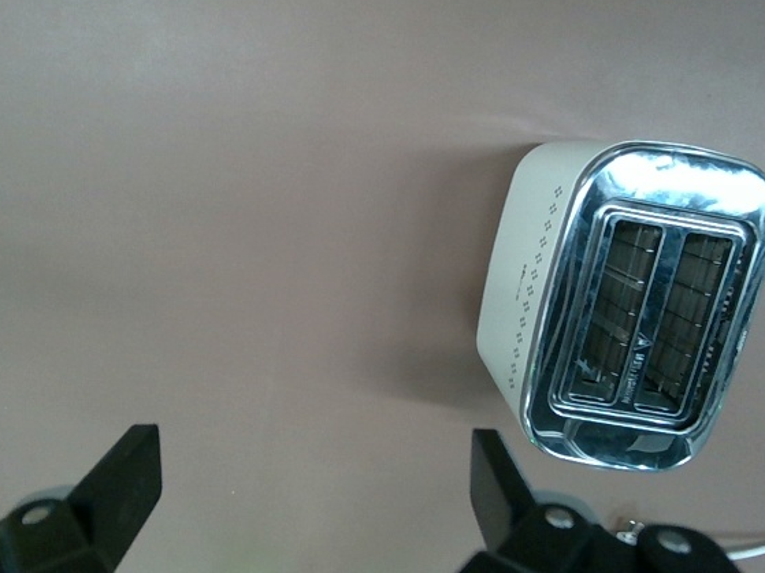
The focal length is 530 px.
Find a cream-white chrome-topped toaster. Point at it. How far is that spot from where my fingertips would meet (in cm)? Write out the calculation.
Where the fingertips would meet: at (320, 439), depth ≈ 16.4 cm
Cream-white chrome-topped toaster: at (630, 264), depth ≈ 40.0 cm
Forward = object depth - fingertip depth = 40.0 - 16.4 = 23.6 cm
Right of the fingertips ≈ 22.0 cm
Down from the fingertips ≈ -4.6 cm
Total distance = √(forward² + right² + down²) = √(23.6² + 22.0² + (-4.6)²) = 32.6 cm
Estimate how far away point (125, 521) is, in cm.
12.8
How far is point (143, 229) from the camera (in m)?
0.549
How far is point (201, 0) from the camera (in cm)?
50.6
